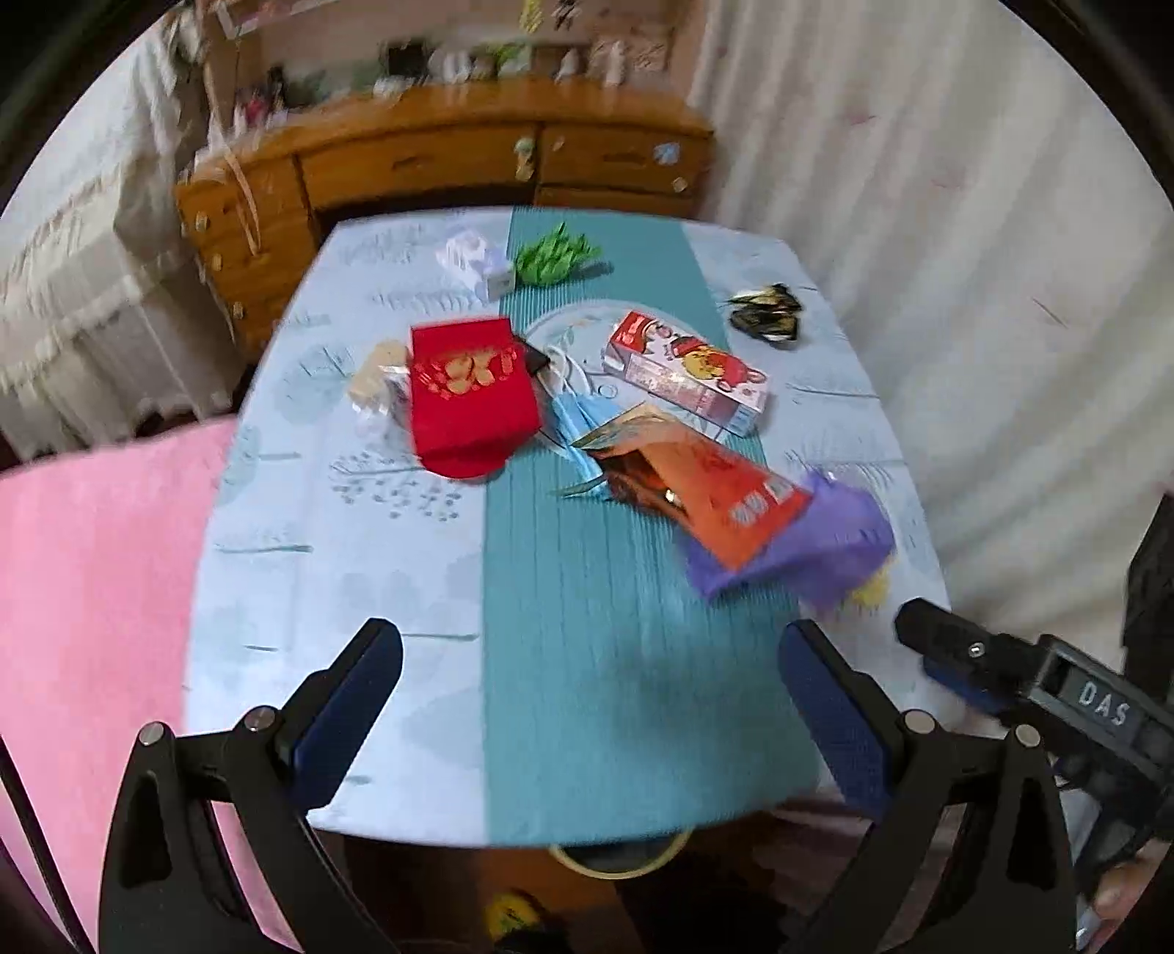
depth check: the small white box vs the purple wrapper at column 807, row 551, which is farther -> The small white box.
Ignore everything else; how wide is the red envelope? -> 8.9 centimeters.
checking depth order, the orange snack bag or the dark wrapper at column 767, row 312 nearer the camera? -> The orange snack bag.
How far apart, point to point, are the dark wrapper at column 767, row 312 and the wooden desk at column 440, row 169? -> 70.6 centimeters.
